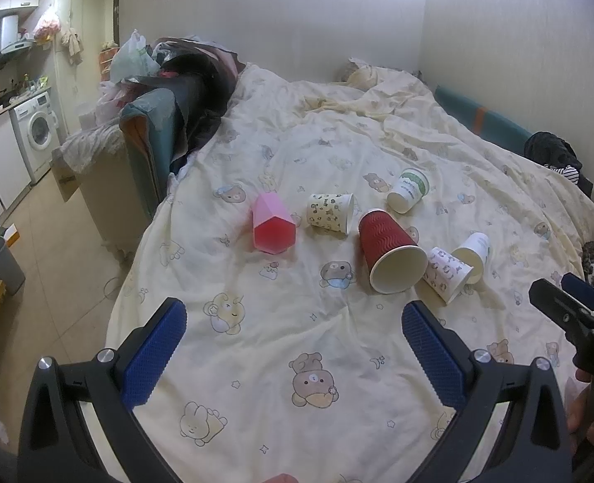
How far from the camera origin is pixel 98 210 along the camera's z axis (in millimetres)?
700

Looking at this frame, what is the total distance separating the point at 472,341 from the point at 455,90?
1.56m

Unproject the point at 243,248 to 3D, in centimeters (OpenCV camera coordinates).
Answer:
(-8.2, 1.1, 38.2)

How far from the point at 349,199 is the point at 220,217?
0.20 m

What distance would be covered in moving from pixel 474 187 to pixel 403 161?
226mm

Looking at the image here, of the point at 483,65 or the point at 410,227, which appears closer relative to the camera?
the point at 410,227

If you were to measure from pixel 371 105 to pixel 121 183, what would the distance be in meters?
1.09

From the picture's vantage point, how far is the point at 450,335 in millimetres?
76

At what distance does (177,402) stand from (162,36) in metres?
1.75

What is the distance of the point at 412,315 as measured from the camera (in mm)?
98

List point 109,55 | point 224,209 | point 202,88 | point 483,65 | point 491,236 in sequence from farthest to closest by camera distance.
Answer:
point 109,55
point 483,65
point 202,88
point 491,236
point 224,209

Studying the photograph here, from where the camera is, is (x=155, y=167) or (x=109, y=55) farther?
(x=109, y=55)

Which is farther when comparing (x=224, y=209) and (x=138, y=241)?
(x=138, y=241)

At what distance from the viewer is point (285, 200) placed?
19.09 inches

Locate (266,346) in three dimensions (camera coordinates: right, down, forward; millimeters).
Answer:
(-35, 123, 278)

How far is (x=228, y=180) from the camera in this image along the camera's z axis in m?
0.45

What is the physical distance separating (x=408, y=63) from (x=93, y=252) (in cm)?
228.8

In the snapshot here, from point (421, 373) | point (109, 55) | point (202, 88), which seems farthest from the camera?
point (109, 55)

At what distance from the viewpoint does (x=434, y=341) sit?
0.253ft

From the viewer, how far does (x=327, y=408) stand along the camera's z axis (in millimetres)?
223

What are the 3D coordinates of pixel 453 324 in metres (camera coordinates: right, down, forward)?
(0.226, 0.122, 0.306)

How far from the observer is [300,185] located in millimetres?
523

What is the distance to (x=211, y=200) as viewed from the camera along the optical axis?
0.41 meters
